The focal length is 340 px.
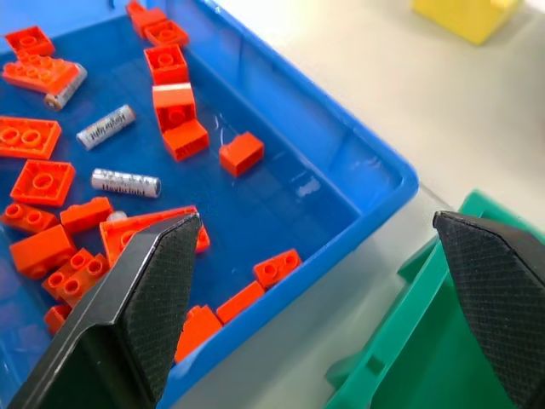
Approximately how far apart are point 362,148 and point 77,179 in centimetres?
19.5

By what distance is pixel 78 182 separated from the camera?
0.231 meters

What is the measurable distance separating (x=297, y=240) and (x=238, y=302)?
0.059 meters

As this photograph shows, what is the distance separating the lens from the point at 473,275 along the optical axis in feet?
0.272

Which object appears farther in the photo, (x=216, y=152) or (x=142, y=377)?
(x=216, y=152)

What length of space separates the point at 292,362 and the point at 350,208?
0.112 meters

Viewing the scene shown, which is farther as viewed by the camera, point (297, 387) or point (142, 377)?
point (297, 387)

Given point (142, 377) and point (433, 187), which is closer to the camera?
point (142, 377)

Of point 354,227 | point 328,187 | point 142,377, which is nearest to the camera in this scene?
point 142,377

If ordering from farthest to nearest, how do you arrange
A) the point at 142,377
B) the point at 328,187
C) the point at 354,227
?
the point at 328,187
the point at 354,227
the point at 142,377

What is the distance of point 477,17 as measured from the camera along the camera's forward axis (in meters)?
0.385

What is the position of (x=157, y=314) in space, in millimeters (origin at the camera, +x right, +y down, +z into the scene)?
(-23, 23, 69)

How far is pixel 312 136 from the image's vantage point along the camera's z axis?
0.811 ft

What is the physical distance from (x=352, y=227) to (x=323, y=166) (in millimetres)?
82

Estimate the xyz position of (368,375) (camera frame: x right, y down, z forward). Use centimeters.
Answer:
(4.0, 6.9, 13.5)

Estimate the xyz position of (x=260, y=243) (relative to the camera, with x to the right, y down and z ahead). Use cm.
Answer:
(-0.5, 2.5, 22.2)

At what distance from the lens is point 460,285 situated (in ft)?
0.295

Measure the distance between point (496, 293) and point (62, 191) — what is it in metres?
0.235

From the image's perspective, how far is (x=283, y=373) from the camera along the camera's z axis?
0.619 ft

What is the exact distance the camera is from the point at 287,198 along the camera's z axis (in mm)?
242

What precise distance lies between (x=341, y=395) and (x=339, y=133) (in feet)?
0.513

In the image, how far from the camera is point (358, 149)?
22.1 centimetres

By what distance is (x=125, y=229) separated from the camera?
0.196 metres
